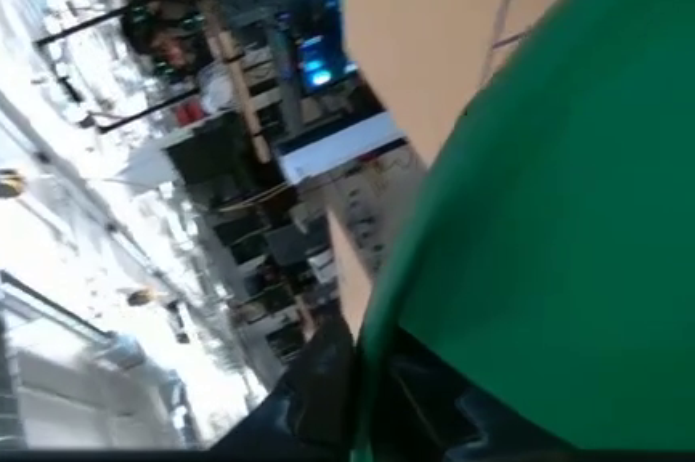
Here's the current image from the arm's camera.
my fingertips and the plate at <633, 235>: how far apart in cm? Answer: ~7.2 cm.
